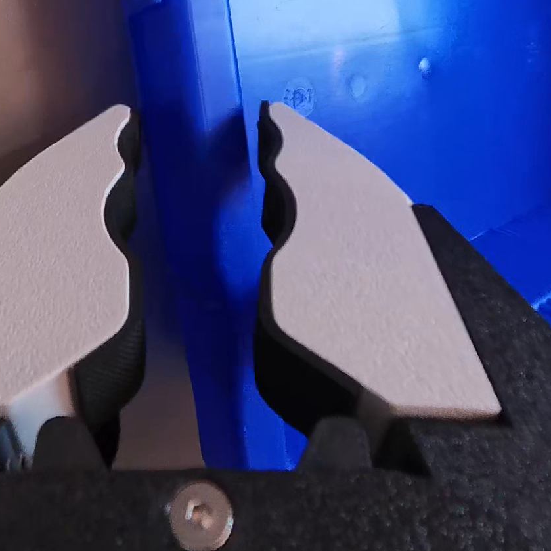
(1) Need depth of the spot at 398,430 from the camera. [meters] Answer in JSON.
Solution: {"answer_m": 0.071}
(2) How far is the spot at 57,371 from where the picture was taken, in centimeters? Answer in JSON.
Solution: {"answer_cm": 6.8}
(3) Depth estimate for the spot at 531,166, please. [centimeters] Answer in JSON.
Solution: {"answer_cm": 31.3}
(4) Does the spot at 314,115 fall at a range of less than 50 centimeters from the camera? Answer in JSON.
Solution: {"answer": true}
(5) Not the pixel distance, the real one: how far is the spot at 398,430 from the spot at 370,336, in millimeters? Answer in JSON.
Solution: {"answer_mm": 12}
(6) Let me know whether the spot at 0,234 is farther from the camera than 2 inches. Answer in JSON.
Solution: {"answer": true}
